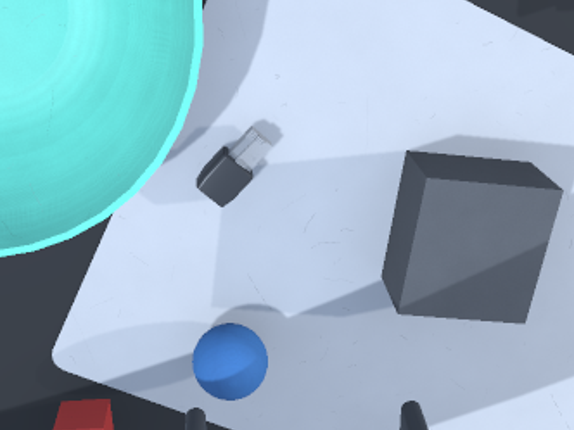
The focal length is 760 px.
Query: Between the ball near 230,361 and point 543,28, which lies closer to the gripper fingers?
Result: The hand is nearer to either the ball near 230,361 or point 543,28, and that one is the ball near 230,361.
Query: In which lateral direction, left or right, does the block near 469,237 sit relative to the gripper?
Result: To line up with the block near 469,237, the gripper must shift right.
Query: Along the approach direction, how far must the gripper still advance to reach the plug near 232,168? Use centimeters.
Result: In the pointing direction, the distance still to close between the jaws and the plug near 232,168 is 18.9 centimeters.
